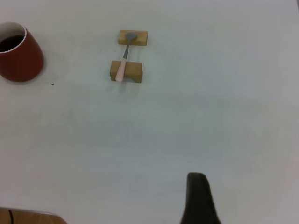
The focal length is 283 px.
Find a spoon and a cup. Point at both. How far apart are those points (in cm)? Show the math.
Spoon: pixel (123, 61), depth: about 55.5 cm
Cup: pixel (18, 58), depth: about 52.0 cm
Difference across the image: about 18.6 cm
Depth difference = 55.5 - 52.0 = 3.5 cm
Straight-line distance = sqrt(difference across the image^2 + depth difference^2) = sqrt(18.6^2 + 3.5^2) = 18.9 cm
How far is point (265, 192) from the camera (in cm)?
46.5
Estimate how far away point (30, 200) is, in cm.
45.4
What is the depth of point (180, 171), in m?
0.48
